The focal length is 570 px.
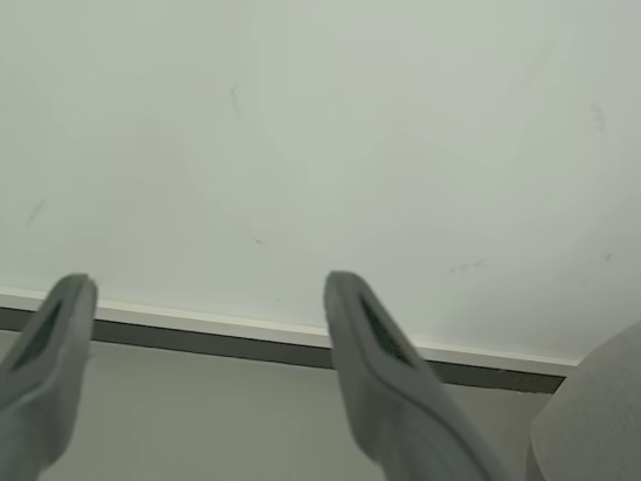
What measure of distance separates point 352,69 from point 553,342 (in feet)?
1.832

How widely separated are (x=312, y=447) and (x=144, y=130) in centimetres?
45.0

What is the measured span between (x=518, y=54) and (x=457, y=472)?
0.679 meters

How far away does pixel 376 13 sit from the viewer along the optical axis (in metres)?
0.616

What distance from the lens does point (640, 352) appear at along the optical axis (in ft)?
2.050

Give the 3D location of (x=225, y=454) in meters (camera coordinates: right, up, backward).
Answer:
(-0.114, -0.261, -0.680)

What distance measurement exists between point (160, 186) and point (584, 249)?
580 mm

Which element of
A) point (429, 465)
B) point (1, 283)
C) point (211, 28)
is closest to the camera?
point (429, 465)

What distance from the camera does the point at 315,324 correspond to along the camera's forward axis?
829 mm

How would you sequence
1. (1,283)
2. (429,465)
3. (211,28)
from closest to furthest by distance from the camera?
(429,465), (211,28), (1,283)

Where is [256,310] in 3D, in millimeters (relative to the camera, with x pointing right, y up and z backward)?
(-89, -98, -792)

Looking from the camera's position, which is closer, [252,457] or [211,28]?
[211,28]

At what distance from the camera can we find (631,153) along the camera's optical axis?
787 mm

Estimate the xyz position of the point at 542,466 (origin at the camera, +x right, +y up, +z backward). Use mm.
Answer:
(240, -250, -683)

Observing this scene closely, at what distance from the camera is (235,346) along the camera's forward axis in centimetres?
81.4

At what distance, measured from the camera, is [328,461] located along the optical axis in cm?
73.0

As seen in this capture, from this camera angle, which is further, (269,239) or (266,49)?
(269,239)

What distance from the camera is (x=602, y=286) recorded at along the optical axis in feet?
2.966

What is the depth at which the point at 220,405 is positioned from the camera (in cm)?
74.5

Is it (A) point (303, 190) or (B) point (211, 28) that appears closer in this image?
(B) point (211, 28)

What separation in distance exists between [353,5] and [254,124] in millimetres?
160

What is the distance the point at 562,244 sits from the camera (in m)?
0.844

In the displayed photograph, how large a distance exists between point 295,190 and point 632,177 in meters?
0.430
